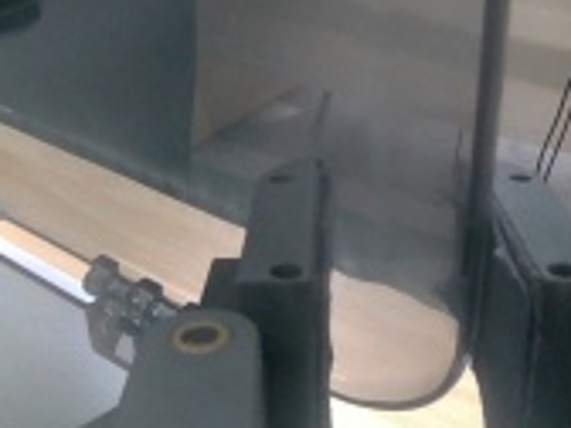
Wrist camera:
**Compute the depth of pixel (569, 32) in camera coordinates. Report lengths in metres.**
The camera is 1.198 m from pixel (569, 32).

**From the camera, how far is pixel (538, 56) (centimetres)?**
Pixel (538, 56) sits about 125.0 cm away.

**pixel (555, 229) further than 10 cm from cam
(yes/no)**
no

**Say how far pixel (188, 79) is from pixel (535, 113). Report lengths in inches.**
About 50.0 in, straight-line.

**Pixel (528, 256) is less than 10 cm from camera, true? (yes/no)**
yes

